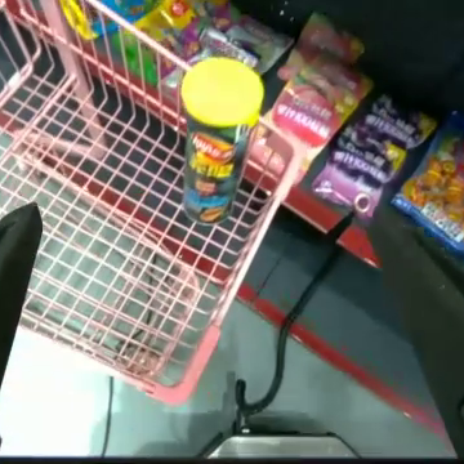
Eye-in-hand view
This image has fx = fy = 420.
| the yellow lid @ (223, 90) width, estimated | 7.0 cm |
